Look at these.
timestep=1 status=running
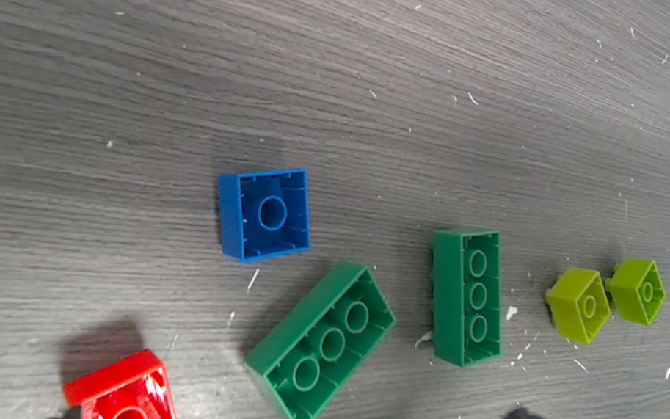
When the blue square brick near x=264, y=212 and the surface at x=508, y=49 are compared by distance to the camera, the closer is the blue square brick near x=264, y=212.
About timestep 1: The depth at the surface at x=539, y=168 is 338 mm.
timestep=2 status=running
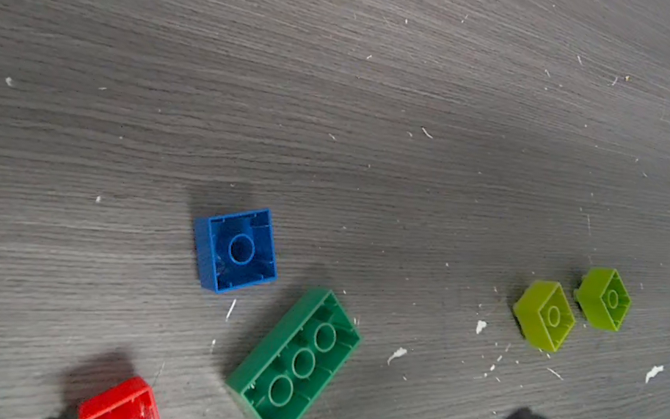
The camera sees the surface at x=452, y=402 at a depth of 329 mm.
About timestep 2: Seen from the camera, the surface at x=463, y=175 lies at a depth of 345 mm.
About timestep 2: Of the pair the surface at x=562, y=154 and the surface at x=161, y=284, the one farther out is the surface at x=562, y=154.
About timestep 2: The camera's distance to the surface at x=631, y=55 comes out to 498 mm.
